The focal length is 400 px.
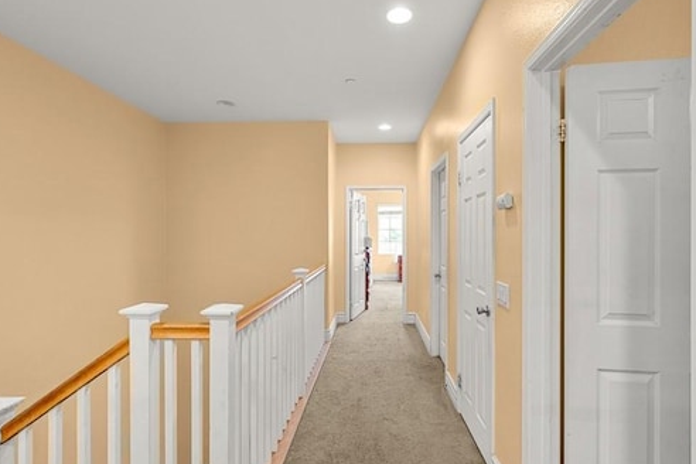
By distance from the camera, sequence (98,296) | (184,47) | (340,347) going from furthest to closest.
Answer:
(340,347) → (98,296) → (184,47)

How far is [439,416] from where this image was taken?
291 centimetres

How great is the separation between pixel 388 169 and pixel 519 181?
443 centimetres

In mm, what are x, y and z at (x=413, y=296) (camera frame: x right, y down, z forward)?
(982, 957, 5928)

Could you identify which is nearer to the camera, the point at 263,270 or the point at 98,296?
the point at 98,296

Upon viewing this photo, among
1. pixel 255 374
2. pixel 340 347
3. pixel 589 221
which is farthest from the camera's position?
pixel 340 347

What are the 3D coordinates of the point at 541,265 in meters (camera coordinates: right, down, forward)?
(0.79, 0.14, 1.61)

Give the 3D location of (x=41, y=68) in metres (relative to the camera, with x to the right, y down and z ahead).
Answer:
(-2.38, -1.27, 3.27)

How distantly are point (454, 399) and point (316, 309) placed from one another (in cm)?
157

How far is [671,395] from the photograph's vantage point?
1441 millimetres

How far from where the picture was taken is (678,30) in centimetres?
151

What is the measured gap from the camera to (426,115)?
4683 millimetres

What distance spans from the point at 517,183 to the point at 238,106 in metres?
3.49

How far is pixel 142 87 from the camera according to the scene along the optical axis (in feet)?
12.8

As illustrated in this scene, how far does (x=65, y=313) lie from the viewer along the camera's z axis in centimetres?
350

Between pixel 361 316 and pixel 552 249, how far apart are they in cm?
502

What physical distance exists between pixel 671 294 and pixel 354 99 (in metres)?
3.37

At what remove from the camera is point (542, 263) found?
1.61 meters

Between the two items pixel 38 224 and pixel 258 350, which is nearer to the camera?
pixel 258 350

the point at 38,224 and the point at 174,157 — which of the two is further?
the point at 174,157

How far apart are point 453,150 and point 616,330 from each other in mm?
2112

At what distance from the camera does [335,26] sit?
2672mm

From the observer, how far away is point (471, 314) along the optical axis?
8.93 ft
